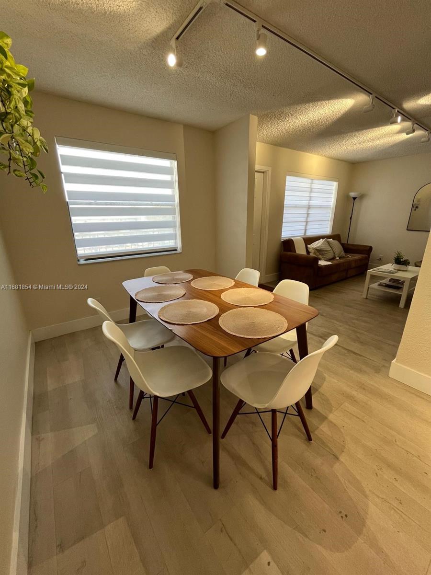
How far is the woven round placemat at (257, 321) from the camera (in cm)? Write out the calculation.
Endpoints: (218, 323), (287, 323)
True span ≈ 39.8 cm
Span in the image = 287 - 218 = 69 px
Focal length ≈ 220 px
Distance from the camera = focal length · true span / span in the image = 220 · 39.8 / 69 = 126.9 cm
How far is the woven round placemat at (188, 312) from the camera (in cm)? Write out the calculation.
Endpoints: (158, 312), (219, 312)
True span ≈ 39.4 cm
Span in the image = 219 - 158 = 61 px
Distance from the camera = focal length · true span / span in the image = 220 · 39.4 / 61 = 142.1 cm
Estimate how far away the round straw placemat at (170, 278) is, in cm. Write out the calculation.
Endpoints: (152, 279), (192, 276)
True span ≈ 39.9 cm
Span in the image = √((192 - 152)² + (279 - 276)²) = 40 px
Distance from the camera = focal length · true span / span in the image = 220 · 39.9 / 40 = 219.4 cm
